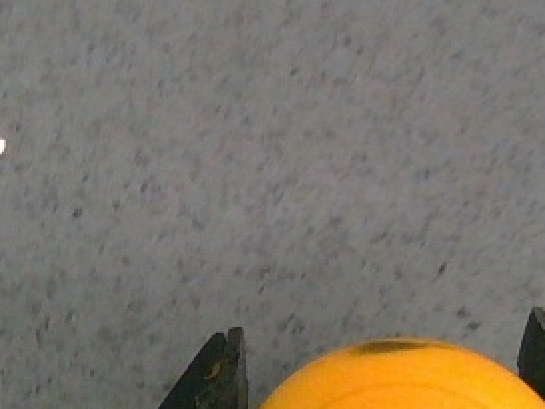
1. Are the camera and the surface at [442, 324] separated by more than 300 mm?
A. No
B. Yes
A. No
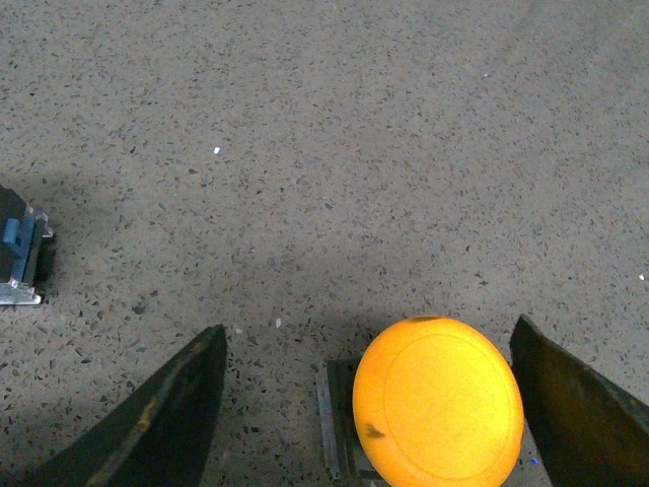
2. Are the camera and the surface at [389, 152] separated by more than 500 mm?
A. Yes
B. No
B. No
